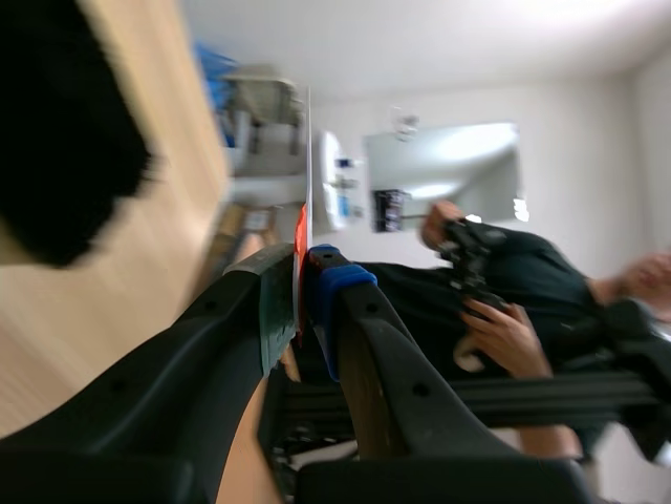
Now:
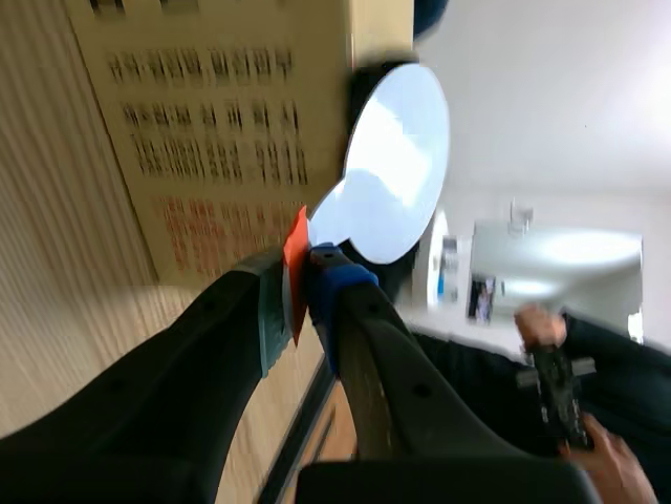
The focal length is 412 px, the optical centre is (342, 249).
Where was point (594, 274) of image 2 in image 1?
[481, 166]
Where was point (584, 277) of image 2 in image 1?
[472, 171]
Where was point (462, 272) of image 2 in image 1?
[363, 190]
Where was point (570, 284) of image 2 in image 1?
[462, 180]
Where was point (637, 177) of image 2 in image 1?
[502, 66]
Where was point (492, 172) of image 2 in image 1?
[370, 84]
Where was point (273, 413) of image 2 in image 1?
hidden
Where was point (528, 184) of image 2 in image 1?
[407, 90]
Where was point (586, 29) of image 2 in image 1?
out of view
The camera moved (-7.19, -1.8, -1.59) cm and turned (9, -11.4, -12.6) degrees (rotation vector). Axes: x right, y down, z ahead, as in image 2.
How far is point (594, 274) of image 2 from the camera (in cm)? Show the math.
Same point in image 1: (481, 166)
Lens distortion: small
With the camera's turn undone = (481, 166) rotated by (-9, 11.4, 12.6) degrees = (586, 271)
Disparity in x = 586 - 594 = -8 px, too small to triangulate
Depth ~ 236.5 cm
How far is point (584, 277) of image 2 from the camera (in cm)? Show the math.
Same point in image 1: (472, 171)
Lens distortion: small
With the camera's turn undone = (472, 171) rotated by (-9, 11.4, 12.6) degrees = (575, 274)
Disparity in x = 575 - 584 = -9 px, too small to triangulate
Depth ~ 240.3 cm
